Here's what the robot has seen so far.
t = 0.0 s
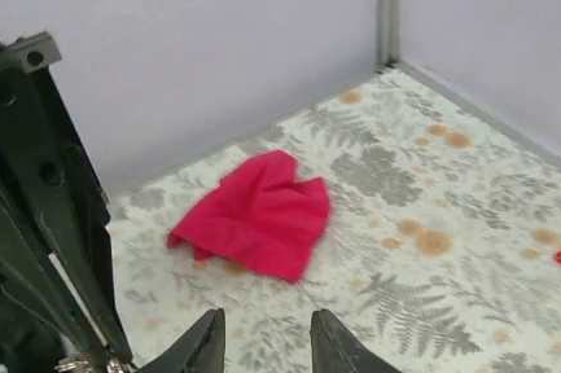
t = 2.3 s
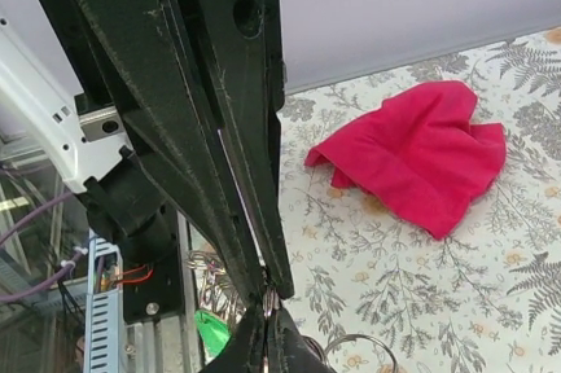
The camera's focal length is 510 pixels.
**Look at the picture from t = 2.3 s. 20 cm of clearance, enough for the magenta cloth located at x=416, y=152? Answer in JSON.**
{"value": true}

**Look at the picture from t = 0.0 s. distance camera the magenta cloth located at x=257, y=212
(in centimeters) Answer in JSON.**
{"value_cm": 69.8}

